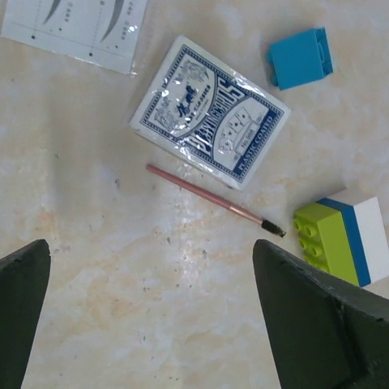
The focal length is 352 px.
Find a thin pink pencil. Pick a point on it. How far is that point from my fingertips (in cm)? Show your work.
Where the fingertips would meet: at (151, 245), depth: about 14.9 cm
Thin pink pencil: at (214, 200), depth: about 25.3 cm
Forward = object depth - fingertip depth = 25.3 - 14.9 = 10.4 cm
Right of the fingertips: about 4.3 cm
Down from the fingertips: about -1.8 cm
Total distance = sqrt(forward^2 + right^2 + down^2) = sqrt(10.4^2 + 4.3^2 + (-1.8)^2) = 11.4 cm
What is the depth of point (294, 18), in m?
0.241
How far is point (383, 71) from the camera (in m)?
0.260
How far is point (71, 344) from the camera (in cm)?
26.2
